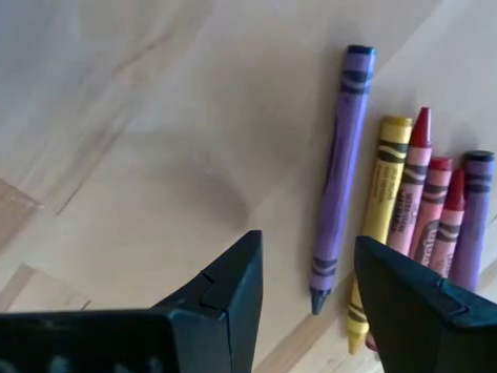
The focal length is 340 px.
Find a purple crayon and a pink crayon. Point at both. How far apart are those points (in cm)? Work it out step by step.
Purple crayon: at (359, 58), depth ≈ 9.9 cm
Pink crayon: at (401, 227), depth ≈ 11.7 cm
Gap across the image ≈ 5.4 cm
Depth gap = 11.7 - 9.9 = 1.8 cm
Straight-line distance = sqrt(gap across the image^2 + depth gap^2) = sqrt(5.4^2 + 1.8^2) = 5.7 cm
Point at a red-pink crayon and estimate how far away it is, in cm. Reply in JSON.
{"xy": [439, 173], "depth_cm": 11.2}
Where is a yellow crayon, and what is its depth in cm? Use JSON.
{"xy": [397, 126], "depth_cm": 10.6}
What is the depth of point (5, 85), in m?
0.092
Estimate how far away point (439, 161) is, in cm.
11.2
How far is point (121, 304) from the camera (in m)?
0.118
